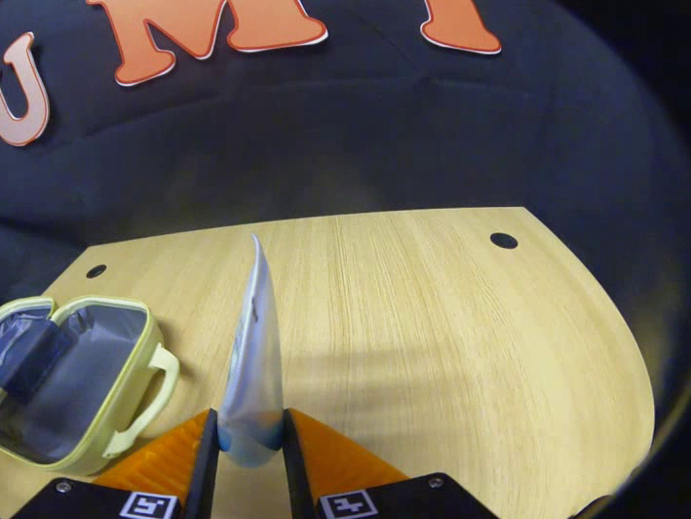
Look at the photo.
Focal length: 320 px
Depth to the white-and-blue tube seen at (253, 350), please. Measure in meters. 0.111m.
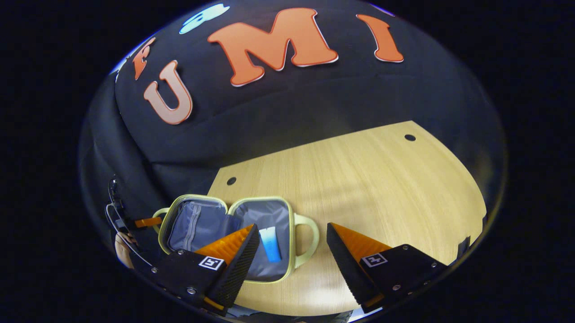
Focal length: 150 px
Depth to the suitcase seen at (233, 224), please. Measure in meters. 0.399m.
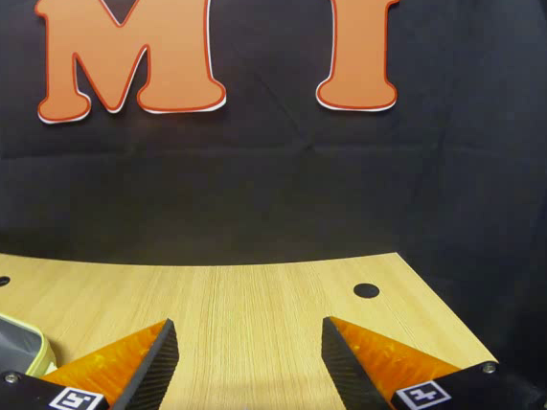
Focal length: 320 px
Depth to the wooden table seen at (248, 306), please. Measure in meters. 0.517m.
